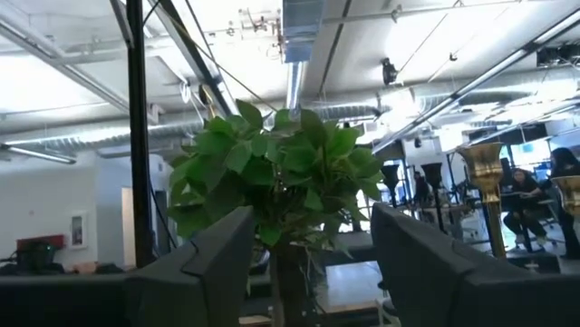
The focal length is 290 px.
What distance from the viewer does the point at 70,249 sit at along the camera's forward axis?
4.90m

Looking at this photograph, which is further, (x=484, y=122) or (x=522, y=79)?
(x=484, y=122)

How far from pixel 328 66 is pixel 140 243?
3834 mm

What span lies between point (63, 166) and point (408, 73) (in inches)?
233.75

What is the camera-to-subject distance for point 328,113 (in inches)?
201.22

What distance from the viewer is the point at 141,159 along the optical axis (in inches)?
30.62

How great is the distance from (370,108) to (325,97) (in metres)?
0.78

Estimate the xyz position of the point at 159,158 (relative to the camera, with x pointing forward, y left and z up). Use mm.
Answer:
(5561, 2416, 126)

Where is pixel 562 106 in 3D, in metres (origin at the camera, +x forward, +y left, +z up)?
(4.796, -4.516, 0.958)

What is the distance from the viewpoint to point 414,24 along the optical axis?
10.726ft

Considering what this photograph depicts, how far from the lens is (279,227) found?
0.886 feet

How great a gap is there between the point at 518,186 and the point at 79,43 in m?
5.52

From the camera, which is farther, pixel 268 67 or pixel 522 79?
pixel 522 79

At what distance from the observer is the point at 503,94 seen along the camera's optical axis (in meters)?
4.78

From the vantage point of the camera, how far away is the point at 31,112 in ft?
13.18

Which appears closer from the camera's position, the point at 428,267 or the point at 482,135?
the point at 428,267

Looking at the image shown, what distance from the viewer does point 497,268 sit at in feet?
0.20
